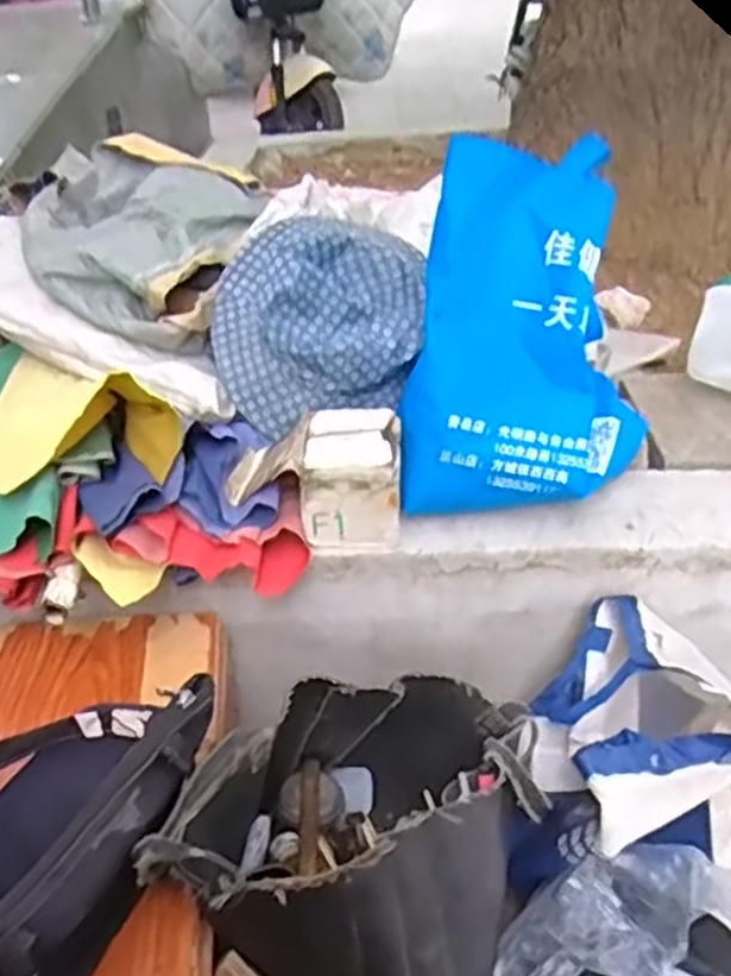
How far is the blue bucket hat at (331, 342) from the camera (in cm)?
98.0
